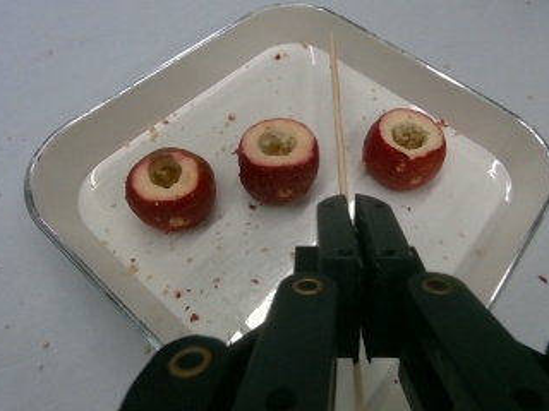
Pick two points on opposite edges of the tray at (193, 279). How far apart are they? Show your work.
Real size ≈ 18.4 cm
Edge pixels: (28, 204), (536, 133)
Size in the image = sqrt((536 - 28)^2 + (204 - 133)^2) = 513 px
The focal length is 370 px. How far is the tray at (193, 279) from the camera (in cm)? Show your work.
Depth = focal length * real size / size in the image = 370 * 18.4 / 513 = 13.3 cm
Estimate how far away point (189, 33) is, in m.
0.19
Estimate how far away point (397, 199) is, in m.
0.15
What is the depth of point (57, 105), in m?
0.16
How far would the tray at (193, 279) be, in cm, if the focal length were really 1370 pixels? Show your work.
Depth = focal length * real size / size in the image = 1370 * 18.4 / 513 = 49.1 cm
